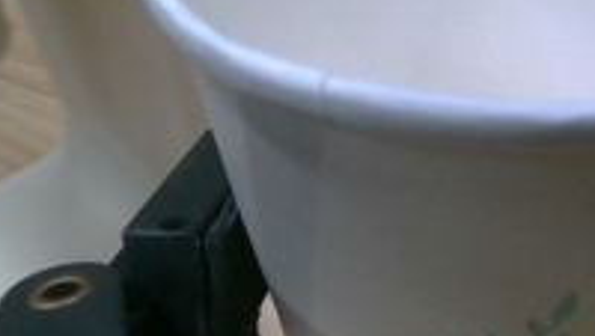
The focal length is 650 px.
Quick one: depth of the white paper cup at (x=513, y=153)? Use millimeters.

38 millimeters.

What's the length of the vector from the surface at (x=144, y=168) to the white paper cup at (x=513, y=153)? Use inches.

7.8 inches.

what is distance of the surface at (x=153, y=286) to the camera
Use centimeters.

6.8 centimeters.

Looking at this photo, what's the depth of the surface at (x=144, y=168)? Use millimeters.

225 millimeters.

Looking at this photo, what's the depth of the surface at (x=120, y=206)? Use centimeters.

25.1 centimeters.

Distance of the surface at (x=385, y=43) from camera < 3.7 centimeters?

Nope.

